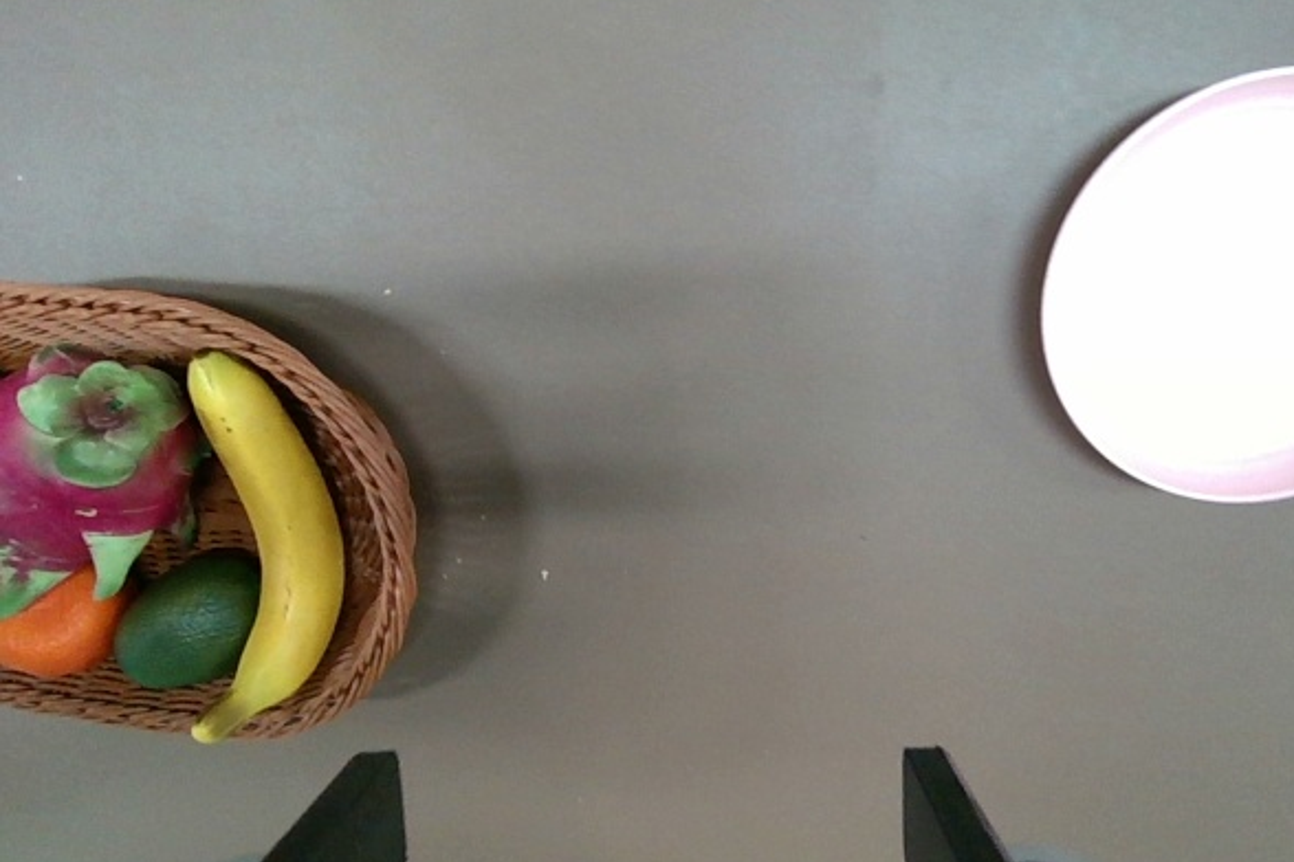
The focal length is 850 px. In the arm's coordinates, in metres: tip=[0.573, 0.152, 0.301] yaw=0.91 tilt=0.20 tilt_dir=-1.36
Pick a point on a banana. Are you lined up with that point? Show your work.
Banana: at (271, 467)
Going straight down, the gripper lands at: (758, 414)
Offset right in the picture ≈ -0.239 m
Offset up in the picture ≈ -0.016 m
Picture right, in the arm's axes = (cos(yaw), sin(yaw)) = (cos(0.91), sin(0.91)) = (0.614, 0.790)
Picture up, in the arm's axes = (-sin(yaw), cos(yaw)) = (-0.790, 0.614)
Move = offset right × picture right + offset up × picture up = -0.239 × (0.614, 0.790) + (-0.016) × (-0.790, 0.614) = (-0.134, -0.199) m
Target = tip + move = (0.573, 0.152) + (-0.134, -0.199) = (0.439, -0.047) m
Distance to move = √((-0.134)² + (-0.199)²) = 0.240 m
Lined up (within 0.02 m)? 0.240 ≥ 0.02, so no
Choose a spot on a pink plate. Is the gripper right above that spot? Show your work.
Pink plate: at (1224, 295)
Going straight down, the gripper lands at: (758, 414)
Offset right in the picture ≈ 0.223 m
Offset up in the picture ≈ 0.064 m
Picture right, in the arm's axes = (cos(yaw), sin(yaw)) = (cos(0.91), sin(0.91)) = (0.614, 0.790)
Picture up, in the arm's axes = (-sin(yaw), cos(yaw)) = (-0.790, 0.614)
Move = offset right × picture right + offset up × picture up = 0.223 × (0.614, 0.790) + 0.064 × (-0.790, 0.614) = (0.086, 0.215) m
Target = tip + move = (0.573, 0.152) + (0.086, 0.215) = (0.659, 0.367) m
Distance to move = √(0.086² + 0.215²) = 0.232 m
Lined up (within 0.02 m)? 0.232 ≥ 0.02, so no
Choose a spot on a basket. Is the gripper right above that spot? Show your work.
Basket: at (124, 324)
Going straight down, the gripper lands at: (758, 414)
Offset right in the picture ≈ -0.305 m
Offset up in the picture ≈ 0.055 m
Picture right, in the arm's axes = (cos(yaw), sin(yaw)) = (cos(0.91), sin(0.91)) = (0.614, 0.790)
Picture up, in the arm's axes = (-sin(yaw), cos(yaw)) = (-0.790, 0.614)
Move = offset right × picture right + offset up × picture up = -0.305 × (0.614, 0.790) + 0.055 × (-0.790, 0.614) = (-0.231, -0.207) m
Target = tip + move = (0.573, 0.152) + (-0.231, -0.207) = (0.342, -0.055) m
Distance to move = √((-0.231)² + (-0.207)²) = 0.310 m
Lined up (within 0.02 m)? 0.310 ≥ 0.02, so no
